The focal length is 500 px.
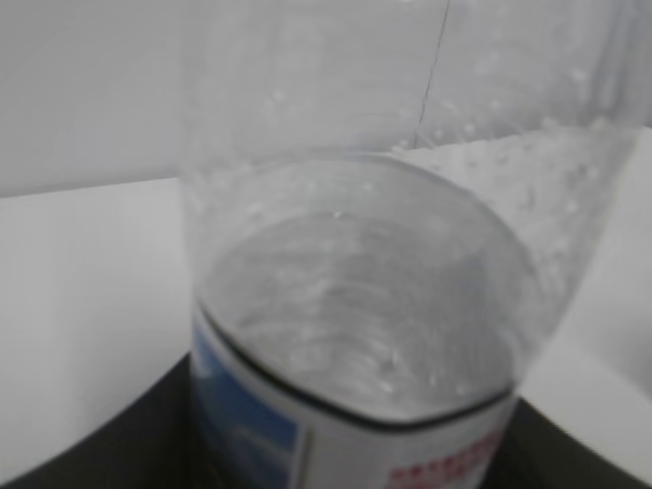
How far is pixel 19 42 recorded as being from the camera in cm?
27.9

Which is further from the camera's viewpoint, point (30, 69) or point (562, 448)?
point (30, 69)

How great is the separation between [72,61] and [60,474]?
294 mm

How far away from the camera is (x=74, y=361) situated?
214 millimetres

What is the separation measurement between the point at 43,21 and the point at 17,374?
0.193m

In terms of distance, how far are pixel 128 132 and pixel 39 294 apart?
0.142 m

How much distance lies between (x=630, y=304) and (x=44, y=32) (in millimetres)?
426

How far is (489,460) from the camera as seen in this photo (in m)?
0.073

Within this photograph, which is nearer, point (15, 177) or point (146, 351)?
point (146, 351)

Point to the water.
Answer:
[357,316]

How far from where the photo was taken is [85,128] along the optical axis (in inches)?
12.80

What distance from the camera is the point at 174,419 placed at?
0.081 metres

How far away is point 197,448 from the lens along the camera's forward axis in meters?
0.077

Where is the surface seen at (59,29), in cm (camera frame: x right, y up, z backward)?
(-15.3, 11.5, -28.7)

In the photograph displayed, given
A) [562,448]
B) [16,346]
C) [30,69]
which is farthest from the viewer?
[30,69]

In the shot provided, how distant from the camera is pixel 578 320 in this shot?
1.098 feet

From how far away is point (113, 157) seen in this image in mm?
345

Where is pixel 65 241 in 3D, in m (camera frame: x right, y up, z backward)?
(-0.145, -0.006, -0.278)
